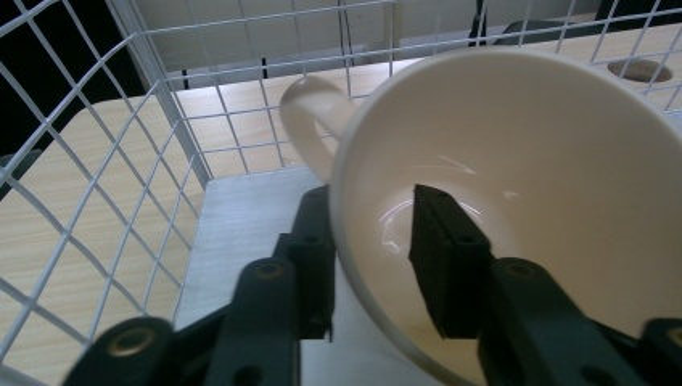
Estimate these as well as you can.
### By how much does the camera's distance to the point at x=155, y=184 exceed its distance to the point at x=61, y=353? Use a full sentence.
The difference in camera distance, the point at x=155, y=184 minus the point at x=61, y=353, is 8.8 cm.

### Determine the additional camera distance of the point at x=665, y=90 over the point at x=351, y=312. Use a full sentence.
Subtracting the depth of the point at x=351, y=312 from that of the point at x=665, y=90 gives 11.9 cm.

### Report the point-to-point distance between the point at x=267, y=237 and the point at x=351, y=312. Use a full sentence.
The distance from the point at x=267, y=237 to the point at x=351, y=312 is 6.7 cm.

